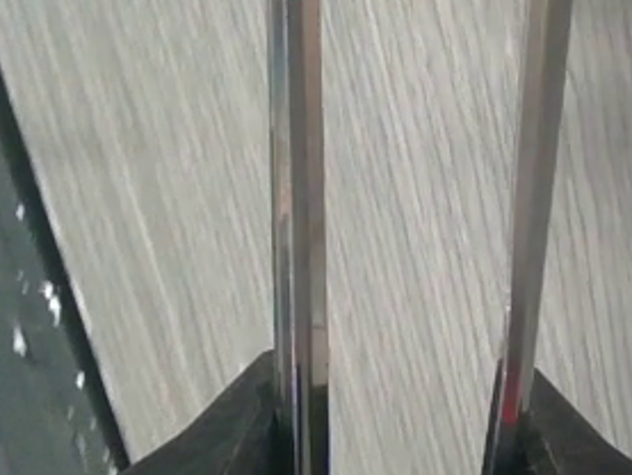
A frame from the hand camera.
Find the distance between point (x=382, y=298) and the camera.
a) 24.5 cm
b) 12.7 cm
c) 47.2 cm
a
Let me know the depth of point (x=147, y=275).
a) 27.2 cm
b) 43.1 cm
a
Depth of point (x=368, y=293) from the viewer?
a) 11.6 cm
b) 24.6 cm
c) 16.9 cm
b
